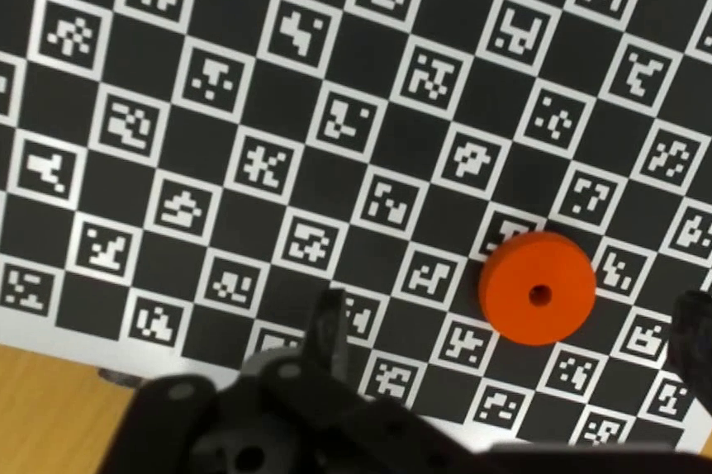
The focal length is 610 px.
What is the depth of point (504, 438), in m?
0.22
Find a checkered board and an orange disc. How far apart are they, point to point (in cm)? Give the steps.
Checkered board: pixel (219, 119), depth ≈ 17.7 cm
Orange disc: pixel (538, 278), depth ≈ 18.8 cm
Difference in the image plane ≈ 10.7 cm
Depth difference = 18.8 - 17.7 = 1.1 cm
Distance = √(difference in the image plane² + depth difference²) = √(10.7² + 1.1²) = 10.8 cm
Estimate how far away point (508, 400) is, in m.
0.21
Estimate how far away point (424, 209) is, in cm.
19.0
